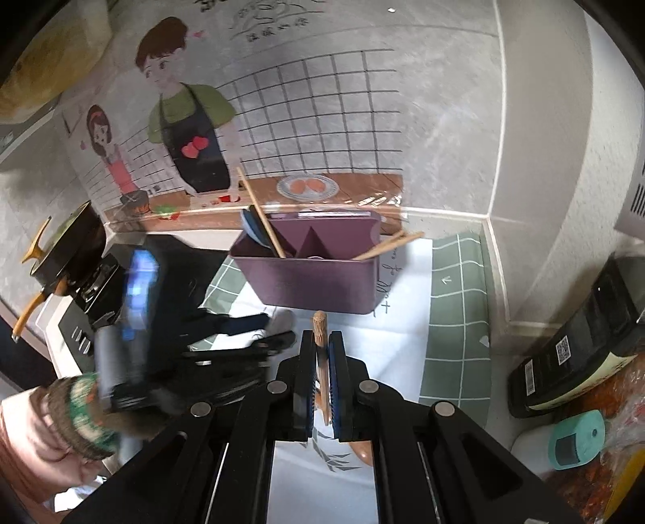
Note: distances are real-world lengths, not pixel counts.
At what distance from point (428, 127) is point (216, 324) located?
0.352 meters

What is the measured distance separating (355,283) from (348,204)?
0.185m

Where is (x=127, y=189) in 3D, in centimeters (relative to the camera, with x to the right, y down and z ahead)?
(-61.6, -26.9, 57.8)

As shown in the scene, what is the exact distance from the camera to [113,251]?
27.12 inches

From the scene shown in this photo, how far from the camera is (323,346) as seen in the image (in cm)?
11.9

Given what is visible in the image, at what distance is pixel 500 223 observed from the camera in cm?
27.7

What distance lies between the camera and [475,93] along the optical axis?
0.676 feet

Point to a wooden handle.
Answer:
[320, 323]

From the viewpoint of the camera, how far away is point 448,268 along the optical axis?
339 mm

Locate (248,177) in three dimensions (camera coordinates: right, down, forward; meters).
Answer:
(-0.140, -0.185, 0.436)

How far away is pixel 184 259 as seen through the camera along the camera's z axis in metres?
0.118

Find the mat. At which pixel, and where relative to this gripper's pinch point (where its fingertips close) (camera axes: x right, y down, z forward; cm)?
(455,323), offset (17.0, 2.7, 15.2)

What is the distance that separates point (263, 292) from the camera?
1.156 feet

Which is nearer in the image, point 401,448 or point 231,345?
point 401,448

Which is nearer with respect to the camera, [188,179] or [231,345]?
[231,345]

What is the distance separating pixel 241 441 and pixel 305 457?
22.8cm

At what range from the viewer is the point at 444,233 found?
14.85 inches

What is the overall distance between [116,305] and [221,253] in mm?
342

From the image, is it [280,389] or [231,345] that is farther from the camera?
[231,345]
